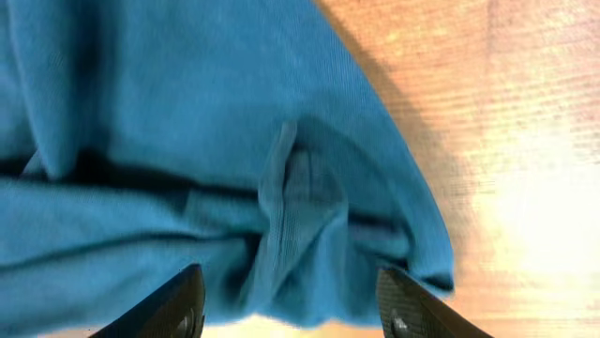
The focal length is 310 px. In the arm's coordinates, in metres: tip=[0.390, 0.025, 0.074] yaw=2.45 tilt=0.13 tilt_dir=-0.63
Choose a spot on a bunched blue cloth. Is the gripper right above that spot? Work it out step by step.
Bunched blue cloth: pixel (282, 189)
Where the gripper would land: (316, 173)
Error right in the image ≈ -0.017 m
Error up in the image ≈ -0.009 m
Image right, in the arm's axes = (cos(yaw), sin(yaw)) = (cos(2.45), sin(2.45)) = (-0.770, 0.638)
Image up, in the arm's axes = (-sin(yaw), cos(yaw)) = (-0.638, -0.770)
Move = error right × image right + error up × image up = -0.017 × (-0.770, 0.638) + (-0.009) × (-0.638, -0.770) = (0.019, -0.004) m
New position = tip + move = (0.390, 0.025) + (0.019, -0.004) = (0.409, 0.021) m
Distance to move = √(0.019² + (-0.004)²) = 0.019 m
Lined up (within 0.02 m)? 0.019 < 0.02, so yes
